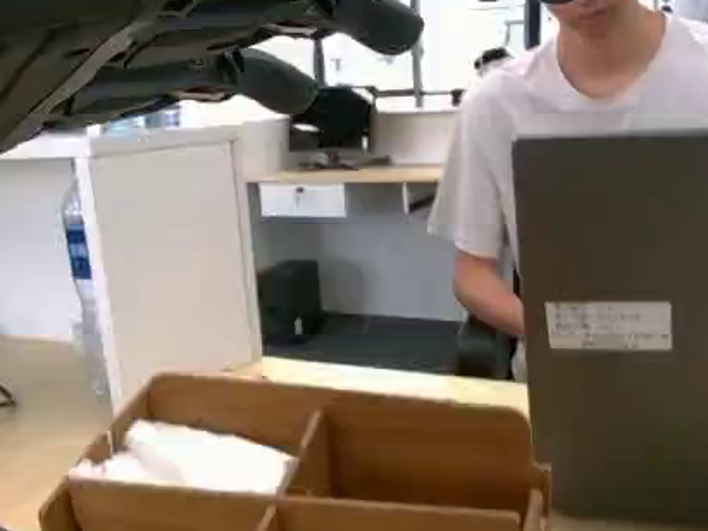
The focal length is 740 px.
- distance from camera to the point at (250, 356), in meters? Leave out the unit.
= 0.754
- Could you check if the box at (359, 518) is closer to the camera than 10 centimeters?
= no
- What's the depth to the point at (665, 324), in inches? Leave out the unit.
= 14.3
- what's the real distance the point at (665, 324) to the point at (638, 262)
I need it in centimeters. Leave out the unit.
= 3.7
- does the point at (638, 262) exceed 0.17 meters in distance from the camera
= yes
